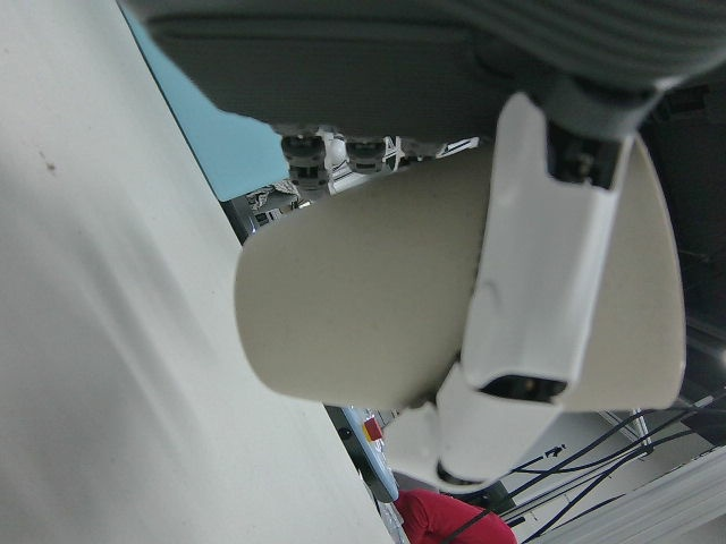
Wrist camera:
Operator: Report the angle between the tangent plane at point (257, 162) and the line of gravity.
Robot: Around 4°
